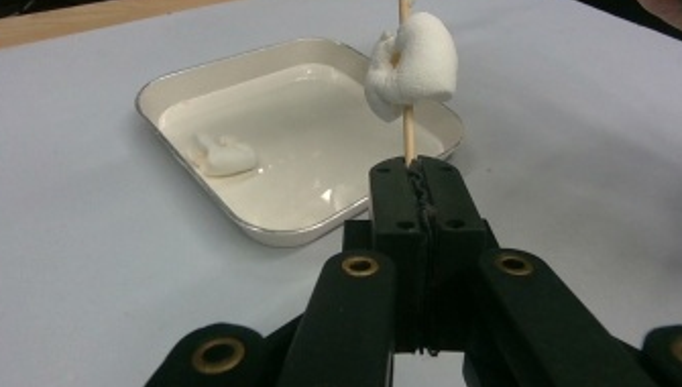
Query: If you stretched a string from the surface at 338,271 straight to the surface at 668,47, how long would it be in mm?
Result: 509
Query: In three-dimensional space, how far apart are the surface at 49,306 and the surface at 60,330 in mm?
Result: 13
Query: Based on this photo, what's the distance between the surface at 424,322 and the surface at 86,198 in mm?
Result: 196
Query: Which one is closer up, the surface at 60,330 or the surface at 141,47?
Result: surface at 60,330
Query: What is the depth value of the surface at 338,271 in mm?
Result: 71
Query: Of the two, the surface at 424,322 and the surface at 49,306, which is closest to the camera?
Result: surface at 424,322
Query: Identify the one closer to the camera: the surface at 668,47 or the surface at 86,198.
Result: surface at 86,198
